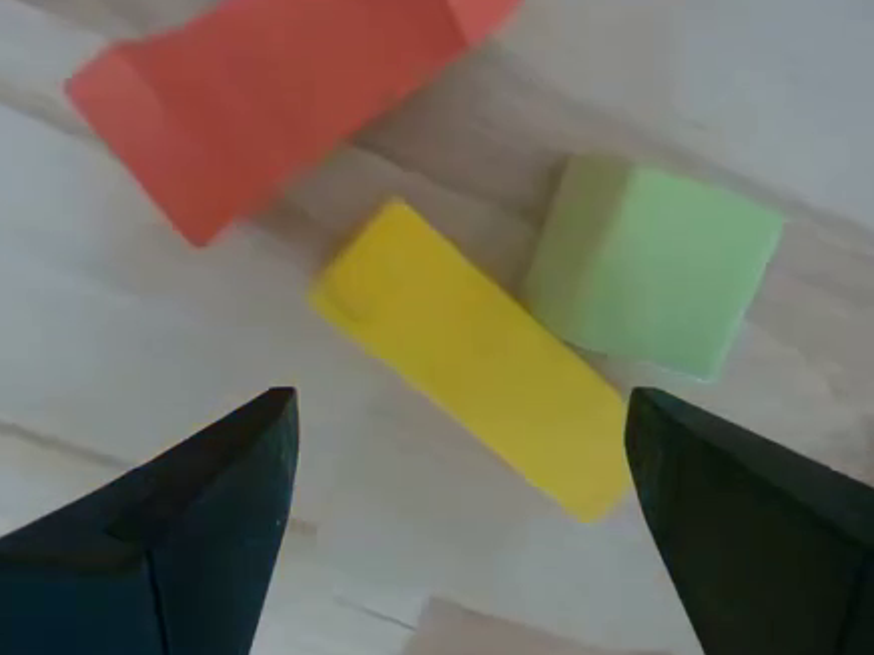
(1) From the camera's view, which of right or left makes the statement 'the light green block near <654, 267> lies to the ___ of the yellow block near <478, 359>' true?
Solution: right
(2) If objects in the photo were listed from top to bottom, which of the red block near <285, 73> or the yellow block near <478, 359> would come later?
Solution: the yellow block
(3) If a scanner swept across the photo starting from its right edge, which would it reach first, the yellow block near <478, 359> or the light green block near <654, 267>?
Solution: the light green block
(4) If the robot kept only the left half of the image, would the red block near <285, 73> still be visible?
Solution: yes
